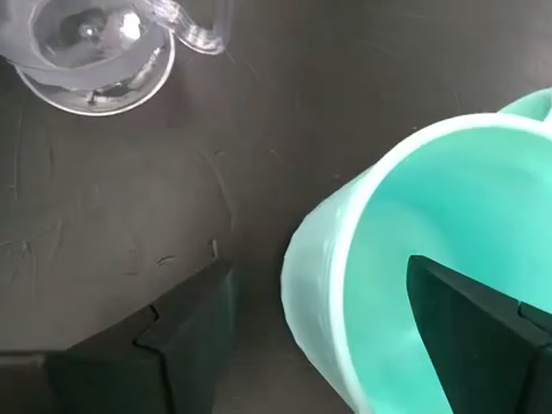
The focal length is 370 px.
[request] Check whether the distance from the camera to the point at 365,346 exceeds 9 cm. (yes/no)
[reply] Yes.
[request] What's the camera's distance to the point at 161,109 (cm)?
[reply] Depth: 16.7 cm.
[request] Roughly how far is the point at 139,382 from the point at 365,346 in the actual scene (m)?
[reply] Approximately 0.112 m.
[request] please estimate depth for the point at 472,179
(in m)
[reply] About 0.115 m from the camera.
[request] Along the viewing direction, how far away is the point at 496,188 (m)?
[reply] Around 0.110 m.
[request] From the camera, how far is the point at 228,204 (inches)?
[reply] Depth: 6.5 in.
